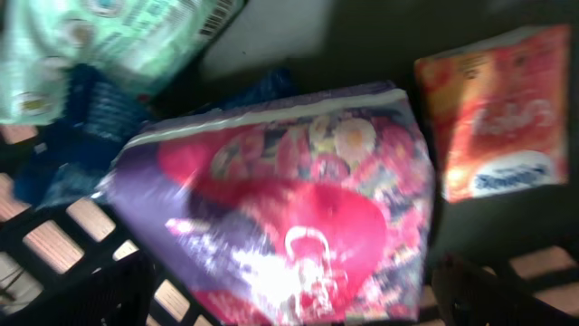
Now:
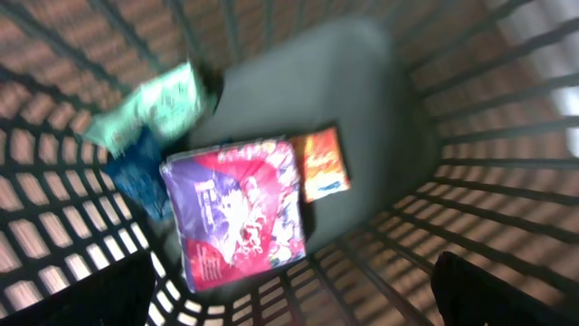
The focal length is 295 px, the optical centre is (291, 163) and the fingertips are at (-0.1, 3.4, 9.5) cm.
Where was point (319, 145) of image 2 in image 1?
[512, 79]
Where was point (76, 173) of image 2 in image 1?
out of view
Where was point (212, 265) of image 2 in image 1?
[245, 314]
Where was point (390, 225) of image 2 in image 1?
out of view
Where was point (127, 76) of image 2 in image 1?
out of view
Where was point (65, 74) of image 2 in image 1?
out of view
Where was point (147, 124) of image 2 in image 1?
[80, 60]
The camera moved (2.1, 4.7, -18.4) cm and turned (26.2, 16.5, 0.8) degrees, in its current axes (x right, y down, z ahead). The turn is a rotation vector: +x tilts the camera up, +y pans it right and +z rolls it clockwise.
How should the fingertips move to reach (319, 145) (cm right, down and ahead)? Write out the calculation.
Same point in image 1: (512, 79)
Lens distortion: small
Corrected for the turn = (512, 79) rotated by (-26.2, -16.5, -0.8) degrees = (397, 218)
Shift in x = 397 − 319 = 78 px
Pixels from centre = 397 − 291 = 106 px
Depth = (focal length × move right − pixels from centre × move ahead) ÷ shift = (295 × 2.1 − 106 × (-18.4)) ÷ 78 = (619.5 − (-1950.4)) ÷ 78 = 2569.9 ÷ 78 = 32.9 cm
Right of the camera = (x − centre x) × depth ÷ focal length = (319 − 291) × 32.9 ÷ 295 = 3.1 cm
Down from the camera = (y − centre y) × depth ÷ focal length = (145 − 163) × 32.9 ÷ 295 = -2.0 cm
Offset = (right, down, depth) − fingertips = (3.1, -2.0, 32.9) − (-0.1, 3.4, 9.5) = (3.2, -5.4, 23.4) cm
Would the fingertips close on that exact spot? no
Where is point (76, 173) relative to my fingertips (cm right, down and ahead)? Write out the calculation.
Same point in image 1: out of view, so can't triangulate
Estimated depth ≈ 25.7 cm
Right of the camera ≈ -19.0 cm
Down from the camera ≈ 0.9 cm
Offset = (right, down, depth) − fingertips = (-19.0, 0.9, 25.7) − (-0.1, 3.4, 9.5) = (-18.9, -2.5, 16.2) cm
Would the fingertips close on that exact spot? no
